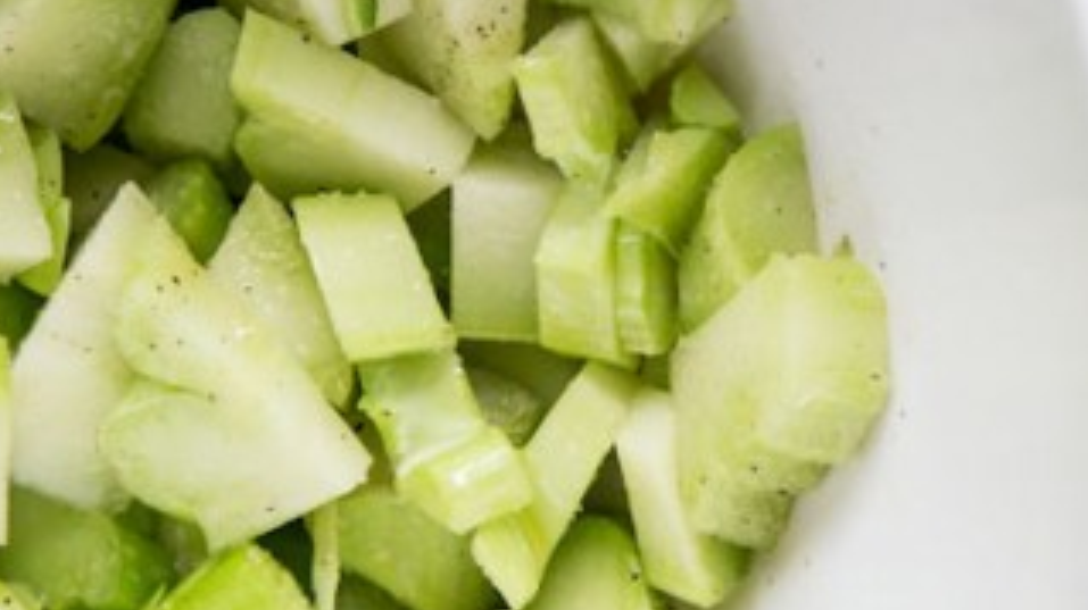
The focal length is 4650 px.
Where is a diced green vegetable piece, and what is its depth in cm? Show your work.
Pixel: (216, 407)
Edges: (131, 267), (284, 523)
Span in pixels = √((284 − 131)² + (523 − 267)²) = 298 px
Actual span ≈ 2.9 cm
Distance = focal length × actual span / span in pixels = 4650 × 2.9 / 298 = 45.3 cm
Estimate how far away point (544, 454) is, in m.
0.458
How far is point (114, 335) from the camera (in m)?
0.453
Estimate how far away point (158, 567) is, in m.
0.463
